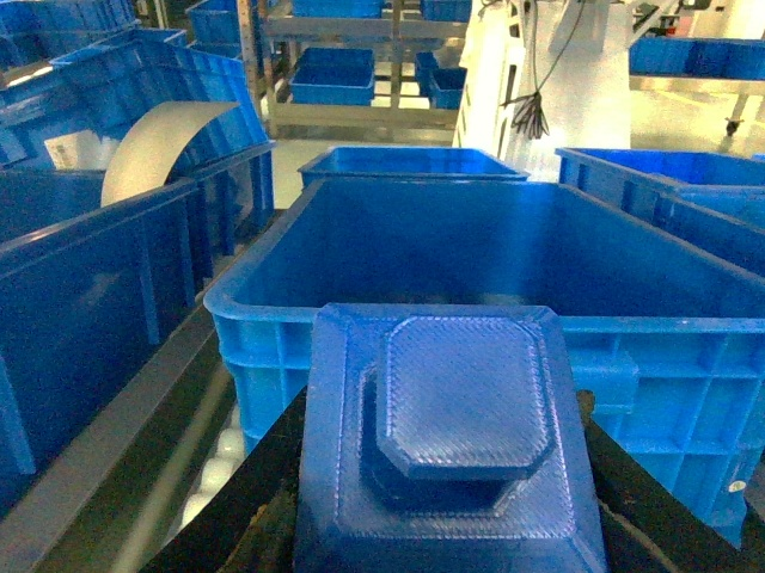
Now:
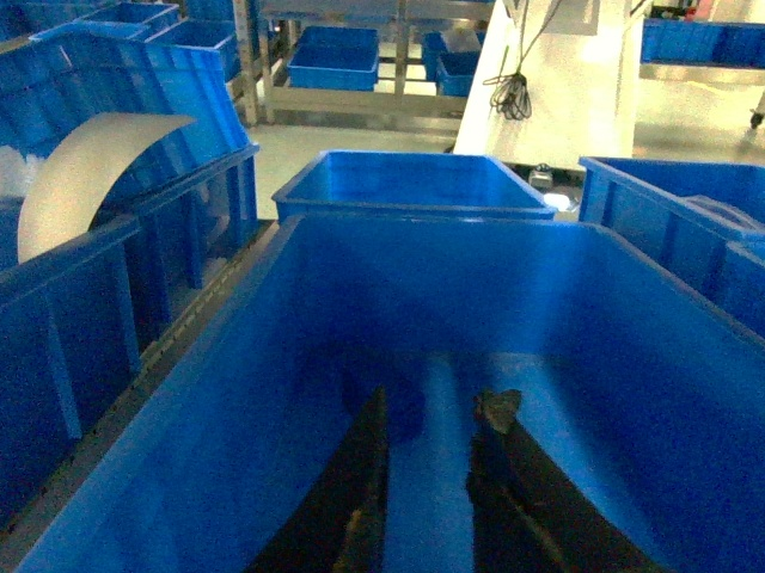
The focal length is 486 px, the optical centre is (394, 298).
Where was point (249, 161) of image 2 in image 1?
[267, 155]
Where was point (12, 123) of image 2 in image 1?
[93, 111]
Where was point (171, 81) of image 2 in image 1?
[210, 83]
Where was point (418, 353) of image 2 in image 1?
[420, 295]
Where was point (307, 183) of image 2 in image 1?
[323, 166]
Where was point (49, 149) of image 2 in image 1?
[123, 130]
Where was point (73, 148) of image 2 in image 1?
[147, 124]
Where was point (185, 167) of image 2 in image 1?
[223, 151]
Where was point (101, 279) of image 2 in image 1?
[171, 224]
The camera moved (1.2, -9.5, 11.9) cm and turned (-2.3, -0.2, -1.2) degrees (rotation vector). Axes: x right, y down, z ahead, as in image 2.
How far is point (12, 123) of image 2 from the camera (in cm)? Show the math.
Match in image 1: (93, 111)
Lens distortion: small
Corrected for the turn = (93, 111) rotated by (2.3, 0.2, 1.2) degrees = (95, 82)
Disparity in x = 95 - 12 = 83 px
Pixels from centre = 95 - 394 = -299 px
Depth = (focal length * move right - pixels from centre * move ahead) / disparity = (486 * 1.2 - (-299) * 11.9) / 83 = (583.2 - (-3558.1)) / 83 = 4141.3 / 83 = 49.9 cm
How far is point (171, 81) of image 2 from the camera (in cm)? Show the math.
Match in image 1: (210, 83)
Lens distortion: small
Corrected for the turn = (210, 83) rotated by (2.3, 0.2, 1.2) degrees = (213, 56)
Disparity in x = 213 - 171 = 42 px
Pixels from centre = 213 - 394 = -181 px
Depth = (focal length * move right - pixels from centre * move ahead) / disparity = (486 * 1.2 - (-181) * 11.9) / 42 = (583.2 - (-2153.9)) / 42 = 2737.1 / 42 = 65.2 cm
